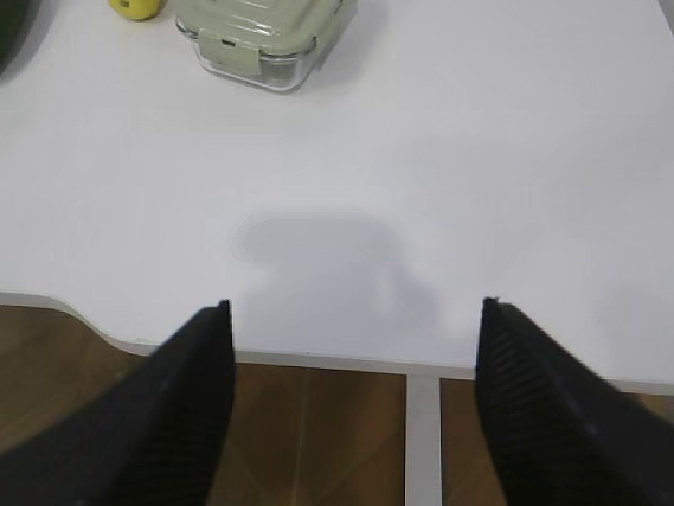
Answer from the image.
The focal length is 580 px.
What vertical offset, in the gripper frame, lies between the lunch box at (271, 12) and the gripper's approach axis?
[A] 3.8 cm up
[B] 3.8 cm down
A
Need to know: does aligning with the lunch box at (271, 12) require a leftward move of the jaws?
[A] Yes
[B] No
A
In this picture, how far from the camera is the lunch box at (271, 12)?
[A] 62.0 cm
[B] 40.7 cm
B
